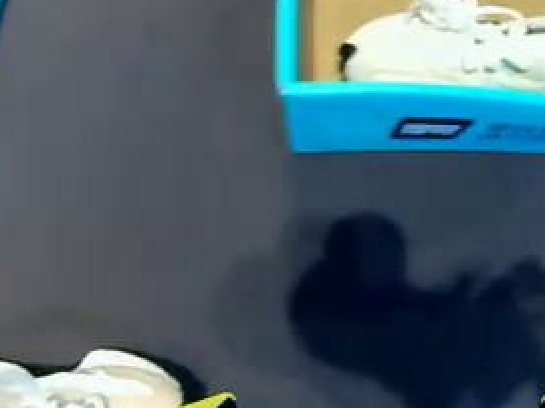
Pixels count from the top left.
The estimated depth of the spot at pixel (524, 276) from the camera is 34 centimetres.
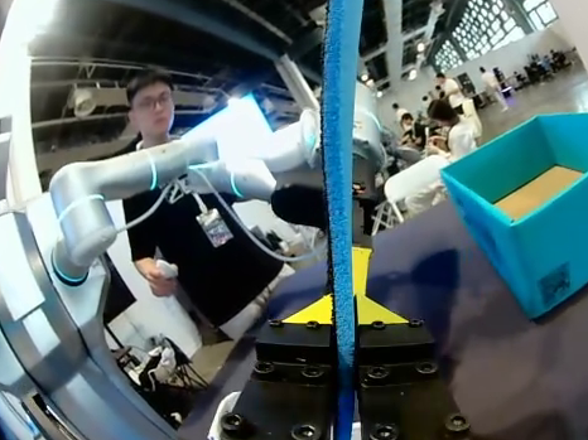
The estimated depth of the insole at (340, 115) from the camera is 6 centimetres.
